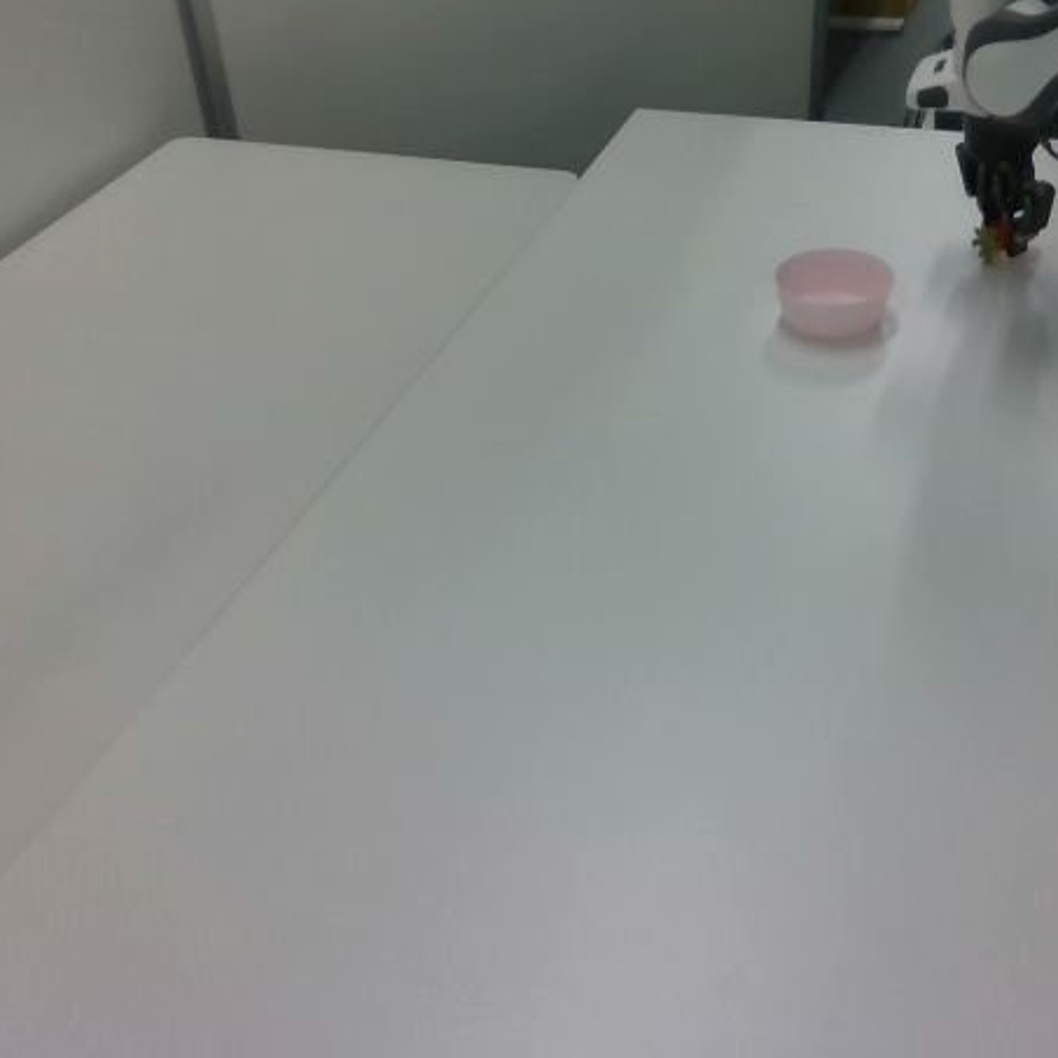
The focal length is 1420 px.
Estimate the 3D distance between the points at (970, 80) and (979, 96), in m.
0.016
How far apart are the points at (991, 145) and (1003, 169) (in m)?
0.044
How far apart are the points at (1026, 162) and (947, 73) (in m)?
0.122
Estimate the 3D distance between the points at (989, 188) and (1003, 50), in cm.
29.7
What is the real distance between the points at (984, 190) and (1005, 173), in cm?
5.1
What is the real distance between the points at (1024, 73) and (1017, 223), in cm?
28.6
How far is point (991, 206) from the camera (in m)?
1.508
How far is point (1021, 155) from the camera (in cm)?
140.2
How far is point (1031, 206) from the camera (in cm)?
141.2
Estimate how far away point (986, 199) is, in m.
1.498
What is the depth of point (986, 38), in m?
1.215
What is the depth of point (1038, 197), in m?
1.405
